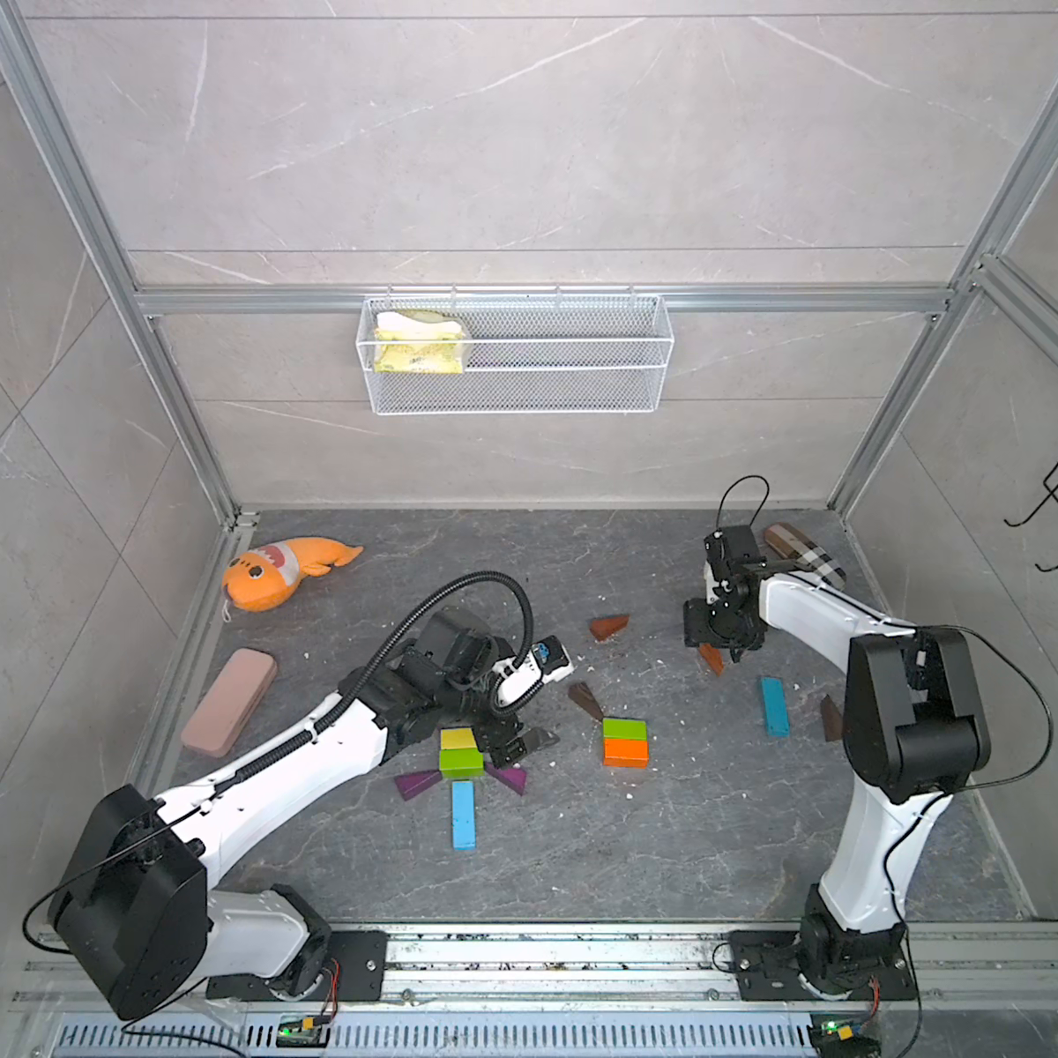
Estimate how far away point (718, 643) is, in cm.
90.1
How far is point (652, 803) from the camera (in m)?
0.88
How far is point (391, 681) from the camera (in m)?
0.60
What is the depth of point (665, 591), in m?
1.11
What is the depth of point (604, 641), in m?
1.04
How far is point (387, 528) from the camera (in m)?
1.21
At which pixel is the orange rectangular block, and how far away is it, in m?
(622, 753), 0.897 m
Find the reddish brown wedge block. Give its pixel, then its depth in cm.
(603, 627), 104.0 cm
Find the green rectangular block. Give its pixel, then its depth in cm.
(452, 762), 88.9 cm
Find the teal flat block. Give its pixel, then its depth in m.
(776, 699), 0.965 m
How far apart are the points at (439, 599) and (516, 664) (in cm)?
13.8
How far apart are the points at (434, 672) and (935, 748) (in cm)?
43.4
